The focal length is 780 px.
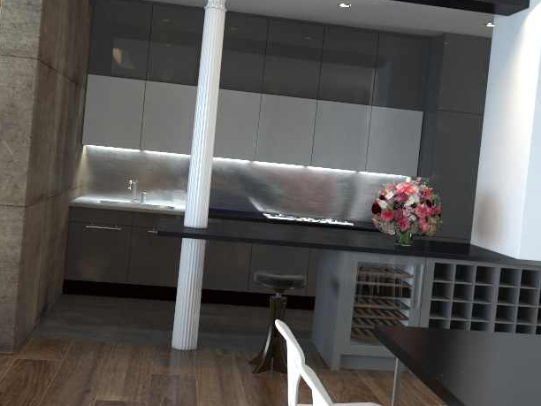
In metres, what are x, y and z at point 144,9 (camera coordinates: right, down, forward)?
(-1.29, -1.98, 8.06)

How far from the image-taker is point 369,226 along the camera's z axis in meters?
8.11

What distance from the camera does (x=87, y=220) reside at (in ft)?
25.4

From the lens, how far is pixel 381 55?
27.5ft

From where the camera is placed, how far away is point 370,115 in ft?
27.6

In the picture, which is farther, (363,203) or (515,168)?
(363,203)

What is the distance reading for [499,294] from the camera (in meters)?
6.25

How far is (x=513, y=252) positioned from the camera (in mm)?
5979

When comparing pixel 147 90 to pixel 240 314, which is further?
pixel 147 90

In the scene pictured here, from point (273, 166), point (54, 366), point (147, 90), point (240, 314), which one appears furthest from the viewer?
point (273, 166)

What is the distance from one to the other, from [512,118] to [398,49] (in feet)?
8.07

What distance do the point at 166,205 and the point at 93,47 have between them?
1.79m

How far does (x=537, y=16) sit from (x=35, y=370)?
14.5 ft

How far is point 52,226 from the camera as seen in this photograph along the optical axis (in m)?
6.75

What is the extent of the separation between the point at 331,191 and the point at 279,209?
0.61m

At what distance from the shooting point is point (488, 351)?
3.58m

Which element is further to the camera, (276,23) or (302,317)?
(276,23)

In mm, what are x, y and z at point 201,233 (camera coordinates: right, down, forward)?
(-489, 215, 5651)

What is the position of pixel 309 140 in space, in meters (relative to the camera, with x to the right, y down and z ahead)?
(0.42, -0.67, 8.35)

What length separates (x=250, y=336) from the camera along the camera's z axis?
21.9ft

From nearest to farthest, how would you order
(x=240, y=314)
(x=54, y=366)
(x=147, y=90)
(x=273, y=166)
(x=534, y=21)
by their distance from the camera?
(x=54, y=366) → (x=534, y=21) → (x=240, y=314) → (x=147, y=90) → (x=273, y=166)

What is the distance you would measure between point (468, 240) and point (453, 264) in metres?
2.37

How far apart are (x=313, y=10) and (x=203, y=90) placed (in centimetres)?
218
